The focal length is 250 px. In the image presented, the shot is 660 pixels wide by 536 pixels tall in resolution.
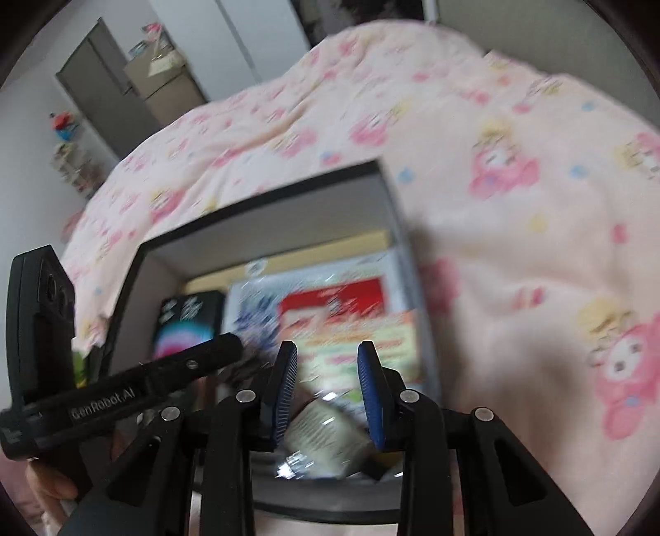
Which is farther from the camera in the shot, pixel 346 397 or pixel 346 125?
pixel 346 125

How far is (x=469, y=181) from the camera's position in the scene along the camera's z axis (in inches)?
8.07

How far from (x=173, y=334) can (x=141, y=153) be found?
3.187ft

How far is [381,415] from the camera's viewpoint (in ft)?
0.242

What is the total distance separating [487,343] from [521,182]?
144 mm

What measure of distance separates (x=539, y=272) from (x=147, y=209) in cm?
64.5

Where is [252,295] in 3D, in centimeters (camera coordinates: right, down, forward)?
(-7.4, 1.3, 24.2)

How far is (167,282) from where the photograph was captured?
0.947 feet

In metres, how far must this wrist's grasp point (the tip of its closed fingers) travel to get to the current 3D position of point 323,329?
0.073

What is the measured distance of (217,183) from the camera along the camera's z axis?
0.433 metres

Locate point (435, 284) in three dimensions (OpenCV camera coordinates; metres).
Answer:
(0.097, 0.002, 0.214)

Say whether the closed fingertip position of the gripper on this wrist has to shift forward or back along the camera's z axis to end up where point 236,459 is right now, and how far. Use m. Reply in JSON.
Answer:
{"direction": "back", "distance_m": 0.078}

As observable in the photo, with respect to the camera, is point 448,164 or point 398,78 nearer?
point 448,164

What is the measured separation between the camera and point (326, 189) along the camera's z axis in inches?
8.31

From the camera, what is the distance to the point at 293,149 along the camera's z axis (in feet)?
1.225

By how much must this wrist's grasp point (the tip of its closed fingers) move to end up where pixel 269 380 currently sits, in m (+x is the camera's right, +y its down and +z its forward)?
(-0.023, 0.000, -0.041)

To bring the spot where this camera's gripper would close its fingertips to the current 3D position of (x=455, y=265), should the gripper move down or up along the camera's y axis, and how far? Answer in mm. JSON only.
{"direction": "up", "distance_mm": 51}

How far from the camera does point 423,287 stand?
217 mm

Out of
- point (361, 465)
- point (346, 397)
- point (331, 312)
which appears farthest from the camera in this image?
point (331, 312)

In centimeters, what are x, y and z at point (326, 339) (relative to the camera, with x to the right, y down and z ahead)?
(-0.1, 4.5, 19.7)

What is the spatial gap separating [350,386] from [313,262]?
136 mm

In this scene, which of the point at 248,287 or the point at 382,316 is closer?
the point at 382,316

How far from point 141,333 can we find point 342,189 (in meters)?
0.273

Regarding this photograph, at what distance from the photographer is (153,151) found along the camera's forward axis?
684 millimetres

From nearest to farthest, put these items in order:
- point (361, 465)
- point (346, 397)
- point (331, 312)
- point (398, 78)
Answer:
1. point (361, 465)
2. point (346, 397)
3. point (331, 312)
4. point (398, 78)

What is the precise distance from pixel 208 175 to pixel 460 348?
1.741ft

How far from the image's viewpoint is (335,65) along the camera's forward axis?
0.547 m
